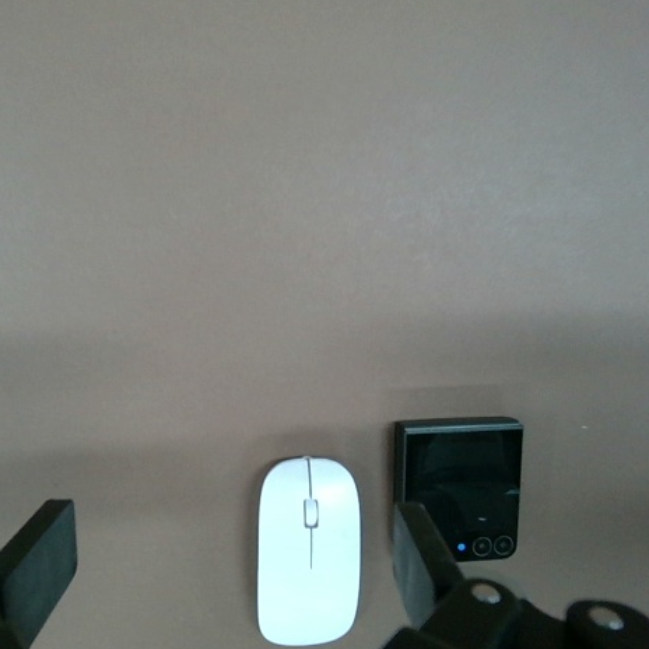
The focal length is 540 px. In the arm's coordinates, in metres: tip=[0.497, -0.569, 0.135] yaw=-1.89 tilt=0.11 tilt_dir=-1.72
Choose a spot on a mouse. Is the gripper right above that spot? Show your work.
Mouse: pixel (309, 509)
Going straight down, the gripper lands at: (223, 421)
Offset right in the image ≈ 0.044 m
Offset up in the image ≈ -0.045 m
Image right, in the arm's axes = (cos(yaw), sin(yaw)) = (cos(-1.89), sin(-1.89)) = (-0.314, -0.949)
Image up, in the arm's axes = (-sin(yaw), cos(yaw)) = (0.949, -0.314)
Move = offset right × image right + offset up × image up = 0.044 × (-0.314, -0.949) + (-0.045) × (0.949, -0.314) = (-0.057, -0.028) m
New position = tip + move = (0.497, -0.569) + (-0.057, -0.028) = (0.440, -0.597) m
Length of the move = √((-0.057)² + (-0.028)²) = 0.064 m
Lined up (within 0.02 m)? 0.064 ≥ 0.02, so no
